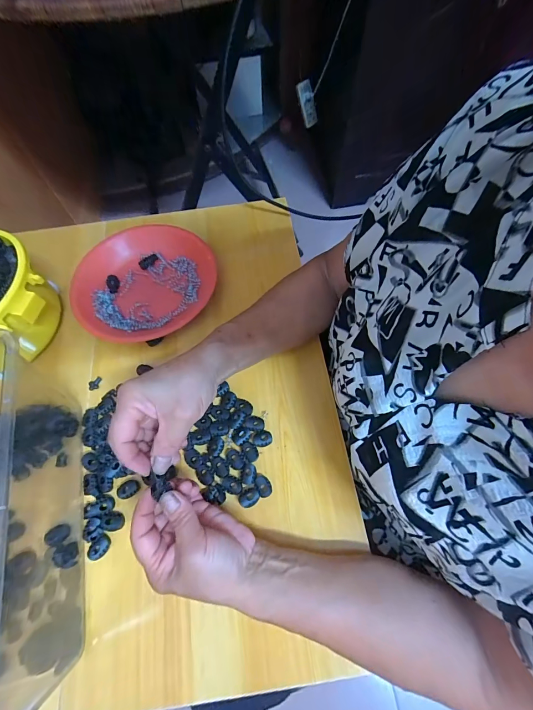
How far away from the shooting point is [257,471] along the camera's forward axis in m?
0.355

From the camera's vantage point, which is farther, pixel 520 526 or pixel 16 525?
pixel 16 525

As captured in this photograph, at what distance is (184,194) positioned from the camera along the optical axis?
4.452 ft

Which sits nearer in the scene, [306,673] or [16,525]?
[306,673]

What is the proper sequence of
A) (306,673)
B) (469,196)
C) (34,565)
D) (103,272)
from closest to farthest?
(469,196) < (306,673) < (34,565) < (103,272)

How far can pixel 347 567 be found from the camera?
0.934ft

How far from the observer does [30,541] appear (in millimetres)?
330

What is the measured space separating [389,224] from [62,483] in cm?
41.7

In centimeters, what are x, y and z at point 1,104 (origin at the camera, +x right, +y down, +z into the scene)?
(-68.6, -64.9, 83.2)

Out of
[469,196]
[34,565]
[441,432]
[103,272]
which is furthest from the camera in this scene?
[103,272]

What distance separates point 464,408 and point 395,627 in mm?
189

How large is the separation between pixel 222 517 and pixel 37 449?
232 millimetres

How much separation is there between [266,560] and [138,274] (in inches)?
15.77

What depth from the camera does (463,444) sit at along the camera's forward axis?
207 millimetres

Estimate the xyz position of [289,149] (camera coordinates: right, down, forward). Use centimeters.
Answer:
(9.6, -85.9, 134.3)

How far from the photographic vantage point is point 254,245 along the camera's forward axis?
1.582ft

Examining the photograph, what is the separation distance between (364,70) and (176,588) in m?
1.201

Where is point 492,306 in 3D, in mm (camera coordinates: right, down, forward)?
(125, -27, 177)

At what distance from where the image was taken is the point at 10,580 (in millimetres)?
312

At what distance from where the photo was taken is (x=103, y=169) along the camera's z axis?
1.167 meters

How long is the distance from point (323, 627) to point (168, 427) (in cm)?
20.5

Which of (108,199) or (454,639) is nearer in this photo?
(454,639)

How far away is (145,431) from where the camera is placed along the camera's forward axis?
29.3cm
